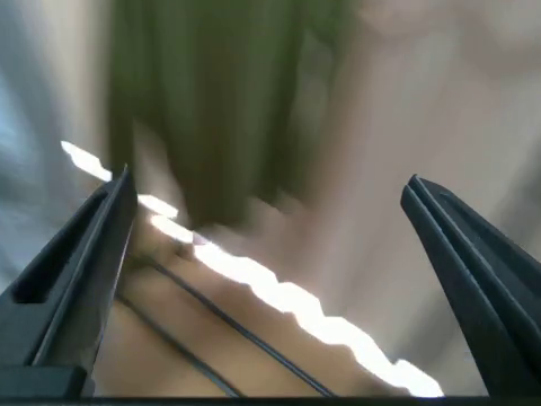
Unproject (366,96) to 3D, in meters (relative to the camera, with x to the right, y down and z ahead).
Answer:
(0.172, -0.191, 0.674)

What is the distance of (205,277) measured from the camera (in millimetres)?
1054

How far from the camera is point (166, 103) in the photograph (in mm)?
605

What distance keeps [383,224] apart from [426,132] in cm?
21.8

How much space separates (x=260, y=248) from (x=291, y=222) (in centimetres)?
15.0

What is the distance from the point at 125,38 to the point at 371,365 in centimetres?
91.5

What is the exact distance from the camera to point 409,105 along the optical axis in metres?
0.649

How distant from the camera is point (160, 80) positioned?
1.893 ft

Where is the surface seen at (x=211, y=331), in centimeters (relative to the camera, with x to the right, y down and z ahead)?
(-15.3, 33.1, 94.4)

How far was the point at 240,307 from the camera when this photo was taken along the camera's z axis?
0.999m

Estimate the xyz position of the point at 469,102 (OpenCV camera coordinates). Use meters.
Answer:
(0.316, -0.161, 0.607)

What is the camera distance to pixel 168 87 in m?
0.586

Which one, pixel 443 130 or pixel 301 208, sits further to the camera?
pixel 301 208

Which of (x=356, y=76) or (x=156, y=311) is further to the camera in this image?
(x=156, y=311)

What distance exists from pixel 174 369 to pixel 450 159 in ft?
2.455

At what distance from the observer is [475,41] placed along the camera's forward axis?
563 mm

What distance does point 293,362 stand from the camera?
92.3cm

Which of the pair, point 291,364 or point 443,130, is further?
point 291,364

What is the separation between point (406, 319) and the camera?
0.889 m

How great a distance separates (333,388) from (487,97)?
0.722 m

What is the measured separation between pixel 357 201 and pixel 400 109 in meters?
0.212
